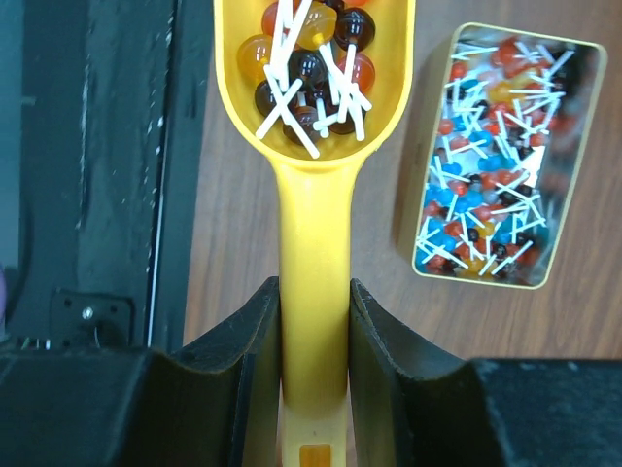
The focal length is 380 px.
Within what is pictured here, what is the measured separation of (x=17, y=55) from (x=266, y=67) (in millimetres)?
302

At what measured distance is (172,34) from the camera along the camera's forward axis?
30.7 cm

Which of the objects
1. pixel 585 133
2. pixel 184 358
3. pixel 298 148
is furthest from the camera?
pixel 585 133

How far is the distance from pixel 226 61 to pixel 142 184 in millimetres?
251

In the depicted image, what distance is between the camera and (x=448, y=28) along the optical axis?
0.31 meters

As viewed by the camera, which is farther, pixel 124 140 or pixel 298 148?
pixel 124 140

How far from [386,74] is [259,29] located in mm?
45

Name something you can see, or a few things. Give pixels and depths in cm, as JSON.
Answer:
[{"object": "yellow scoop", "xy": [313, 204], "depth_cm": 11.0}]

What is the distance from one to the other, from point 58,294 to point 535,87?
44.6 centimetres

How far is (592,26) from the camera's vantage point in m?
0.32

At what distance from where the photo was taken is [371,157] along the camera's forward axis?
334 mm

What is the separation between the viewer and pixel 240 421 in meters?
0.06

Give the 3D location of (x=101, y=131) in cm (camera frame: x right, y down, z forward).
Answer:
(-18.1, -9.0, 31.6)

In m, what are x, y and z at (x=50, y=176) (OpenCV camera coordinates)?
(-0.227, -0.053, 0.320)

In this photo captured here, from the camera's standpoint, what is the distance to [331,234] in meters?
0.11

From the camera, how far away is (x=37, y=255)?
0.33 metres

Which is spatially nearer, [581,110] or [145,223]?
[581,110]

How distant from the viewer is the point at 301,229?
0.11m
